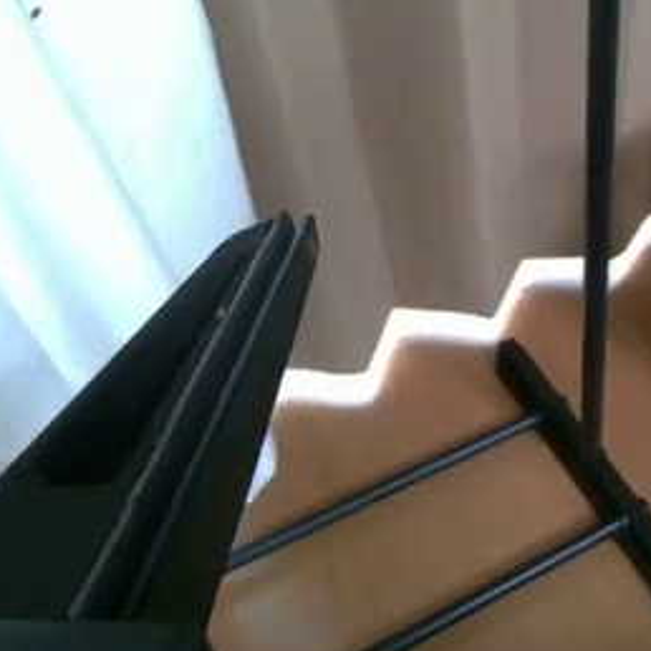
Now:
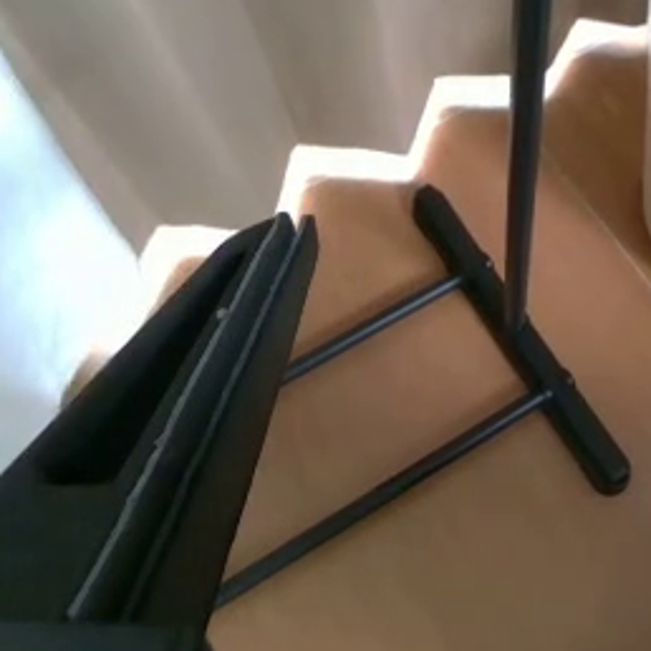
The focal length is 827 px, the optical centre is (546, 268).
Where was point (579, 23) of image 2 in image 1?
[649, 219]
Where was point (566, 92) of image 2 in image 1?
[639, 275]
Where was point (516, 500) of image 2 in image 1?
[591, 630]
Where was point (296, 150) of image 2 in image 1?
[394, 313]
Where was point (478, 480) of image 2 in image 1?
[551, 609]
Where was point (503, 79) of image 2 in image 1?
[581, 260]
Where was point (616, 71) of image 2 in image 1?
out of view
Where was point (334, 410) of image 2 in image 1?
[410, 536]
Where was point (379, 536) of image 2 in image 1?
out of view
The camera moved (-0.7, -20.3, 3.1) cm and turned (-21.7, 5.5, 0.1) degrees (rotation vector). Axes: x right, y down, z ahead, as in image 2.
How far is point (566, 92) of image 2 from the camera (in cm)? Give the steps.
In image 1: (639, 275)
Lens distortion: small
Corrected for the turn = (639, 275) rotated by (21.7, -5.5, -0.1) degrees = (562, -52)
Disparity in y = -52 − 92 = -144 px
Pixels from centre = -52 − 268 = -320 px
Depth = (focal length × move down − pixels from centre × move ahead) ÷ disparity = (827 × (-20.3) − (-320) × 3.1) ÷ (-144) = (-16788.1 − (-992)) ÷ (-144) = -15796.1 ÷ (-144) = 109.7 cm
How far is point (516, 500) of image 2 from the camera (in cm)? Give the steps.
In image 1: (591, 630)
Lens distortion: small
Corrected for the turn = (591, 630) rotated by (21.7, -5.5, -0.1) degrees = (511, 296)
Disparity in y = 296 − 500 = -204 px
Pixels from centre = 296 − 268 = 28 px
Depth = (focal length × move down − pixels from centre × move ahead) ÷ disparity = (827 × (-20.3) − 28 × 3.1) ÷ (-204) = (-16788.1 − 86.8) ÷ (-204) = -16874.9 ÷ (-204) = 82.7 cm
